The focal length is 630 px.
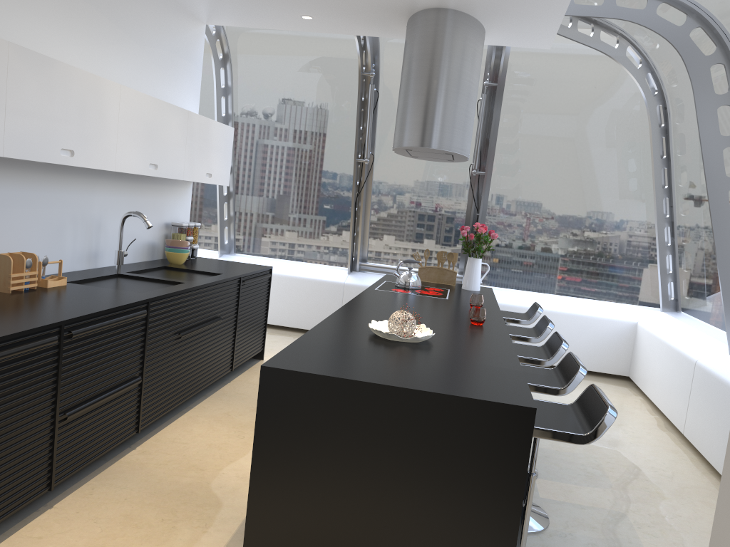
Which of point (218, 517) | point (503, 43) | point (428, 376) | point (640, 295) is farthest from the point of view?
point (640, 295)

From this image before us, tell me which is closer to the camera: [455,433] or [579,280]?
[455,433]

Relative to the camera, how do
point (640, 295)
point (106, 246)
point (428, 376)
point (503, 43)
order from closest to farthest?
point (428, 376) → point (106, 246) → point (503, 43) → point (640, 295)

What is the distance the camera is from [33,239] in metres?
3.67

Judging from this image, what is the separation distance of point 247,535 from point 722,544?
1.61 m

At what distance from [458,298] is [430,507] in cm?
271

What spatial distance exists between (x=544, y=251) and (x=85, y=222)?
467cm

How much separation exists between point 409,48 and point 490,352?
2.58 meters

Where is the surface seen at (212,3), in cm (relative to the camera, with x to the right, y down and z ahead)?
(-118, -209, 491)

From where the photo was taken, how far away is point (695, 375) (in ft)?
15.3

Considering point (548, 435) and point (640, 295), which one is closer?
point (548, 435)

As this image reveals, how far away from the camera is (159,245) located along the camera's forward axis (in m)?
5.21

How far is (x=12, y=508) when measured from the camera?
2.55 m

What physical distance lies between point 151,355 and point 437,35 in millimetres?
2841

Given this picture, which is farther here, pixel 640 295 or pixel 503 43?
pixel 640 295

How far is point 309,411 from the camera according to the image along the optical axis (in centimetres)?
234

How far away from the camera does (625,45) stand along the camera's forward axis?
562cm

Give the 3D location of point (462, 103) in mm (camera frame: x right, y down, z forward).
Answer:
(701, -1224, 4552)

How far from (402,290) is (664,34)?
265cm

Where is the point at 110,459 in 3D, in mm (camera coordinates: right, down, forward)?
(-1356, 988, 3365)

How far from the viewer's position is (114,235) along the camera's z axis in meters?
4.52

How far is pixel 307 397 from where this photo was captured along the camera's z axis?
7.65 feet

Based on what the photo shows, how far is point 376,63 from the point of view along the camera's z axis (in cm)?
641
